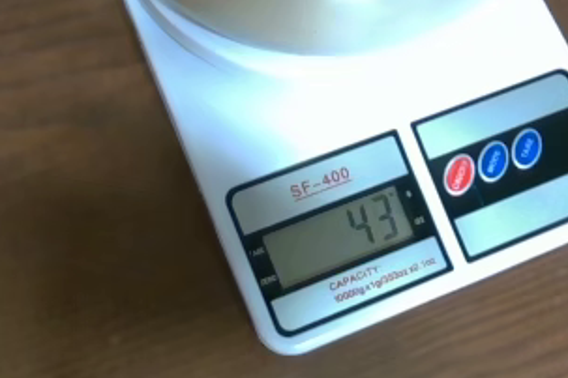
**More than 1 centimetre wide: is that true of the display? Return a boolean.**
True

**What's the physical length of the display in centimetres?**
5.1

**Tell me the distance from the camera to the display. Measure in centimetres.**
21.7

